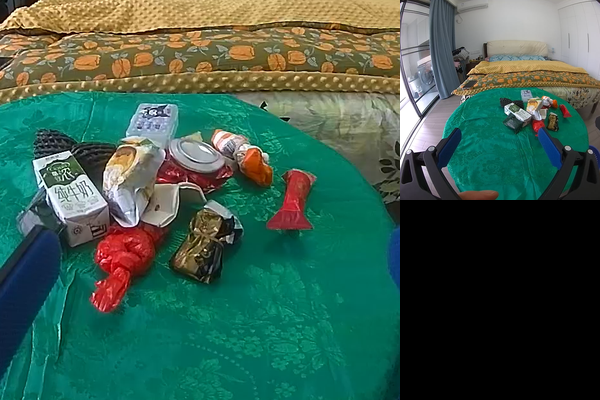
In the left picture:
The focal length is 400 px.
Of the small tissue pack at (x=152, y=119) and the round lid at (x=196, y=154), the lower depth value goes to the round lid.
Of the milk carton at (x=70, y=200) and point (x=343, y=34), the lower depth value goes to the milk carton at (x=70, y=200).
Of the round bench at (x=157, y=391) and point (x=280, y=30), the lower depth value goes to the round bench at (x=157, y=391).
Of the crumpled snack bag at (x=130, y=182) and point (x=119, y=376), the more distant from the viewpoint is the crumpled snack bag at (x=130, y=182).
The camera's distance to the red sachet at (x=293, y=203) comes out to 38.1 cm.
